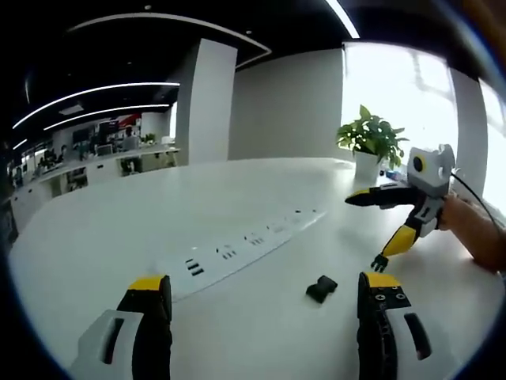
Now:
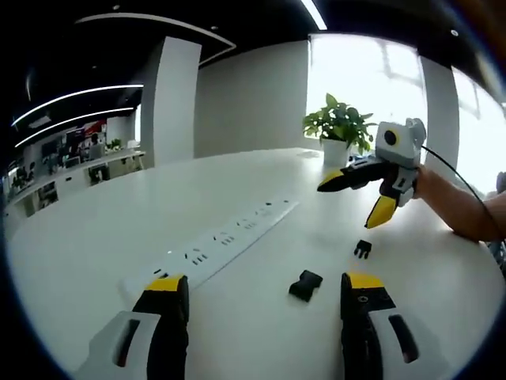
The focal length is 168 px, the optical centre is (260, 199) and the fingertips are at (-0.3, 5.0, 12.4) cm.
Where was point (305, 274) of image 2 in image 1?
[323, 278]
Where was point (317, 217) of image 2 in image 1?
[343, 228]
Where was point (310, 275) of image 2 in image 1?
[327, 280]
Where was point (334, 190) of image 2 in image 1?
[362, 205]
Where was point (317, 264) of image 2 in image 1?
[335, 271]
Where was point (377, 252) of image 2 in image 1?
[393, 270]
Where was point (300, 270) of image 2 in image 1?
[318, 275]
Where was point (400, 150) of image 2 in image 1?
[427, 178]
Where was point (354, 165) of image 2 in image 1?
[383, 187]
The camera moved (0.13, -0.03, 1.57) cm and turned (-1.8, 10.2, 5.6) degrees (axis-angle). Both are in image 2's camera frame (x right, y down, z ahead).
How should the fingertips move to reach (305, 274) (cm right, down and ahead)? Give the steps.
Match in image 1: (323, 278)
Lens distortion: too large to triangulate
Depth by eye ≈ 13.8 cm
Right of the camera ≈ 4.1 cm
Down from the camera ≈ 6.8 cm
From the fingertips = (right, down, depth) − fingertips = (4.1, 6.8, 13.8) − (-0.3, 5.0, 12.4) = (4.4, 1.8, 1.4) cm
Between the fingers? maybe
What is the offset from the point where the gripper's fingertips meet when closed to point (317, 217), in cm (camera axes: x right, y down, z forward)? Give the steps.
Match in image 1: (343, 228)
Lens distortion: small
Without the rotation = (343, 228) rotated by (1.8, -10.2, -5.6) degrees = (310, 215)
Disparity in x = 310 − 317 = -7 px, too small to triangulate
Depth by eye ≈ 25.9 cm
Right of the camera ≈ 9.1 cm
Down from the camera ≈ 2.9 cm
From the fingertips = (right, down, depth) − fingertips = (9.1, 2.9, 25.9) − (-0.3, 5.0, 12.4) = (9.4, -2.1, 13.5) cm
Between the fingers? no
